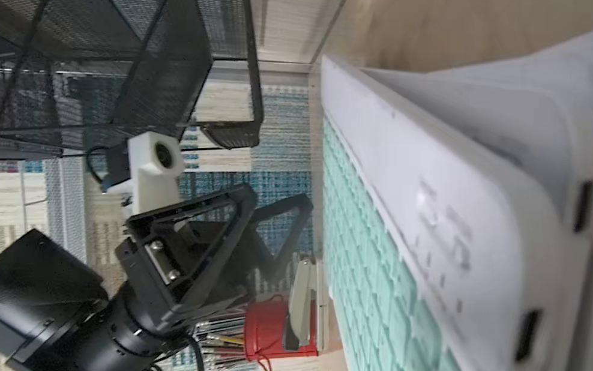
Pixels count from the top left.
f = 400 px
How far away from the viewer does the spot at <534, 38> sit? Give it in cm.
11
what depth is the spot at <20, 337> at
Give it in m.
0.34
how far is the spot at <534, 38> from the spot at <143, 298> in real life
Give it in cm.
27
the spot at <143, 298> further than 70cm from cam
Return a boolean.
False
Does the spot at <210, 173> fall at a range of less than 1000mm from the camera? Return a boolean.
True
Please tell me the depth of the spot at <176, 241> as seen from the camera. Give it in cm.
29
